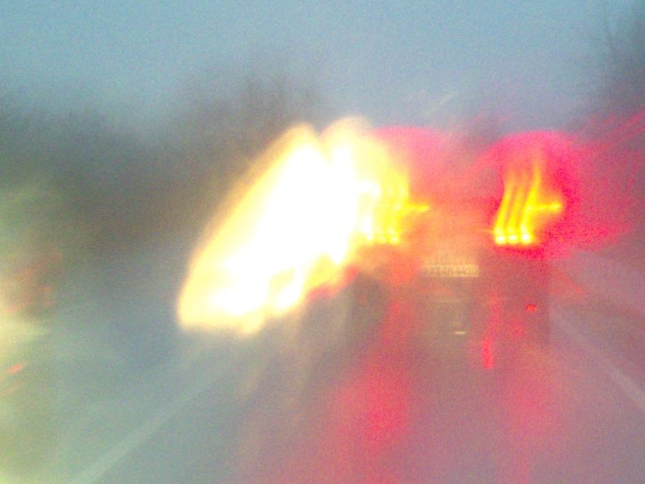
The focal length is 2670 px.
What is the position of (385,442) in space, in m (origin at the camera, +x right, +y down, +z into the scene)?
(0.51, 1.62, 21.74)

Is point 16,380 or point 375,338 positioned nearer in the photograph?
point 16,380

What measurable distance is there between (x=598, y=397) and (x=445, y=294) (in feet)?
4.87

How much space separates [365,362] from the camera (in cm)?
2176

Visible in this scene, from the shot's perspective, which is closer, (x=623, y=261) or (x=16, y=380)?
(x=16, y=380)

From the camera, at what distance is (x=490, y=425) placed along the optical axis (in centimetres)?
2175

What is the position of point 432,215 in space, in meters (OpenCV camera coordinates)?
(0.90, -0.21, 21.75)

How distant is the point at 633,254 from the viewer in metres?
21.6

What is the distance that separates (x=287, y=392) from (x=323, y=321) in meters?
0.73

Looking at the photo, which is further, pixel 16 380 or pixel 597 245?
pixel 597 245

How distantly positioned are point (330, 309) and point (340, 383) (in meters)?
0.61

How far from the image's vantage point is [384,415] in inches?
857

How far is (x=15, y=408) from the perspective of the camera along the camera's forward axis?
52.5 feet

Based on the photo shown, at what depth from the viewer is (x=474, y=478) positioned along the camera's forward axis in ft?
71.0

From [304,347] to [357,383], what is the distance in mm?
526

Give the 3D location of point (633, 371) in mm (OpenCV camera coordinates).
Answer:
(2594, 1075, 22194)

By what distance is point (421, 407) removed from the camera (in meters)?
21.8

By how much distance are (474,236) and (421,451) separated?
1788 millimetres

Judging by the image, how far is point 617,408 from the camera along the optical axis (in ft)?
70.7

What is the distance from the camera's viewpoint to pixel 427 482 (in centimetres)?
2166

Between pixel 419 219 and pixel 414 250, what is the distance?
0.25 metres
